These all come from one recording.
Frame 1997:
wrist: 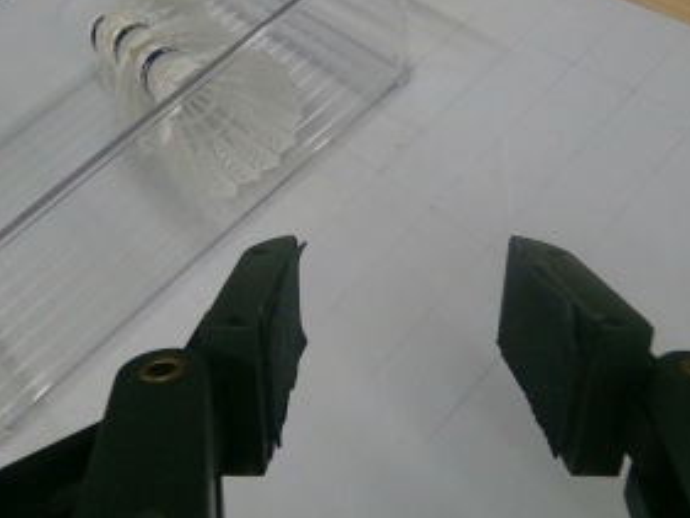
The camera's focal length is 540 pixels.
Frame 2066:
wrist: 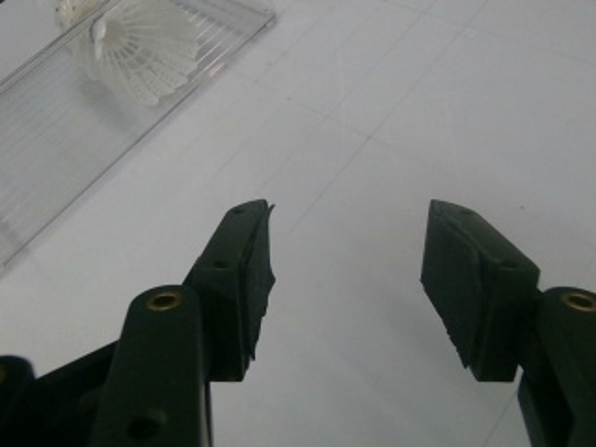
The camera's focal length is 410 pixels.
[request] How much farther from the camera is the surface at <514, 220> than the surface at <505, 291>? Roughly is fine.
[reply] Around 11 cm.
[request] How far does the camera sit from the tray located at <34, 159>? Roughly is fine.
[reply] Around 28 cm.
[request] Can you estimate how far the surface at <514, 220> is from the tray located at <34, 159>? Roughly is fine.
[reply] Around 30 cm.
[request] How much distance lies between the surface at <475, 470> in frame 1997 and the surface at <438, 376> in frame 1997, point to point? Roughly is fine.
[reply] Around 3 cm.
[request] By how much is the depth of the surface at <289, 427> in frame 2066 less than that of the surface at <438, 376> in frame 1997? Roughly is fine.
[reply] 3 cm.
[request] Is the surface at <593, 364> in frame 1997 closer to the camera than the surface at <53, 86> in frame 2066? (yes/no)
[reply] Yes.
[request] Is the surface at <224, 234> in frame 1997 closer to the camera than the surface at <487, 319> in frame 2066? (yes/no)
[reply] No.
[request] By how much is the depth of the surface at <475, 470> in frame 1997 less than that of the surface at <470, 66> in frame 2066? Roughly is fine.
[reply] 6 cm.
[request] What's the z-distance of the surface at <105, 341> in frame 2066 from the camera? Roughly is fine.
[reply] Around 20 cm.
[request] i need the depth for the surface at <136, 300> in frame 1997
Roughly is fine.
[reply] Around 23 cm.
